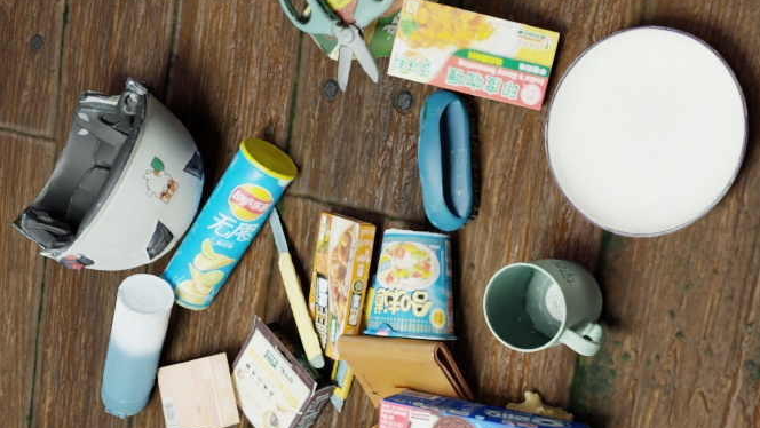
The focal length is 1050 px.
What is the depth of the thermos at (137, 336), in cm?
127.9
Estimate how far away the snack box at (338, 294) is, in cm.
116.4
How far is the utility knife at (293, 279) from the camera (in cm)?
119.6
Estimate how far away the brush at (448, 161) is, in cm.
107.0
